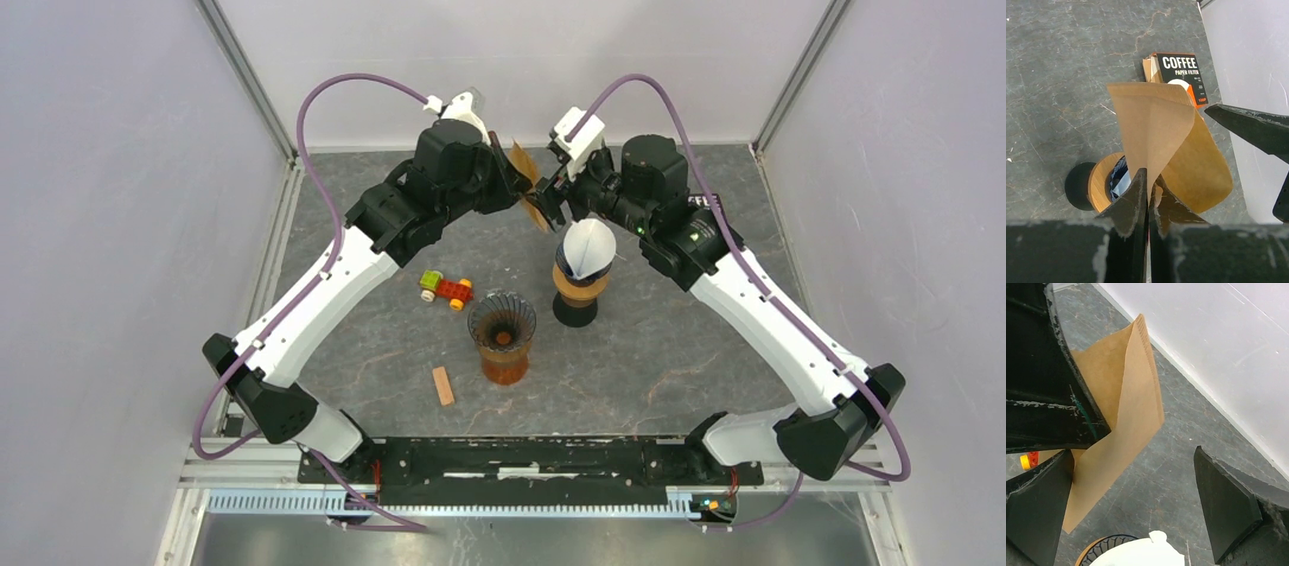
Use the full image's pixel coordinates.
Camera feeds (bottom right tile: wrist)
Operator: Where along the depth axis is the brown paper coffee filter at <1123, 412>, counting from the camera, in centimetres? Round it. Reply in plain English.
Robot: 15cm, roughly.
